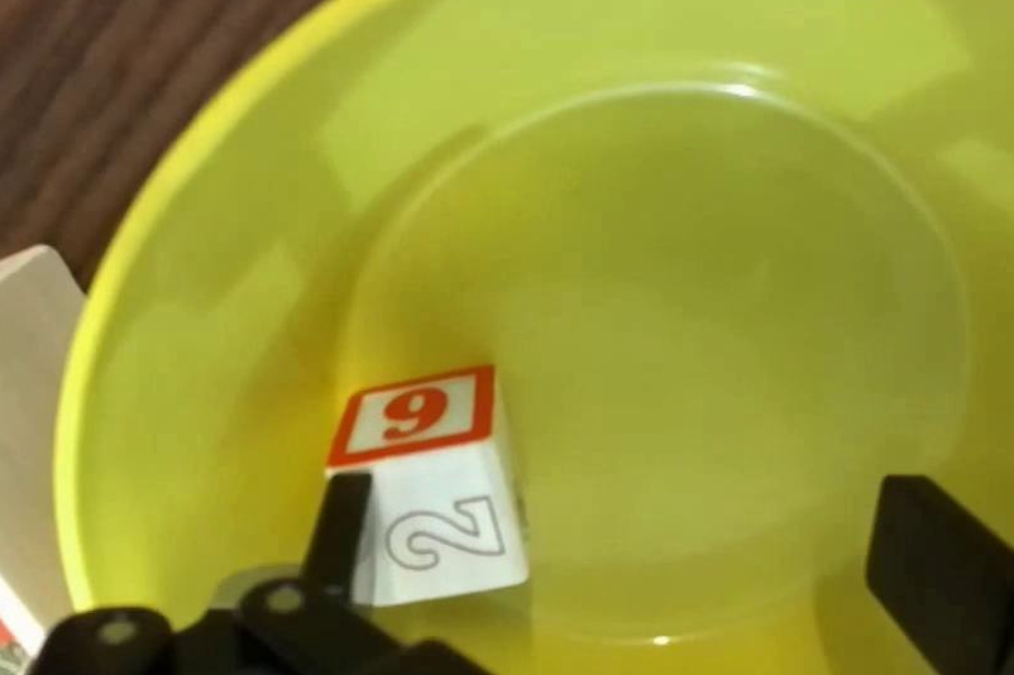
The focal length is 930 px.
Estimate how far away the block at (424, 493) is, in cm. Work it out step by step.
Physical size ≈ 4.0 cm
Edge pixels: (407, 381), (440, 597)
Size in pixels = √((440 - 407)² + (597 - 381)²) = 219 px
Distance = focal length · physical size / size in pixels = 930 · 4.0 / 219 = 17.0 cm
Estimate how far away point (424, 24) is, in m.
0.101
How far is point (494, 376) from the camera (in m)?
0.171
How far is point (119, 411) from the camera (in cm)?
12.3
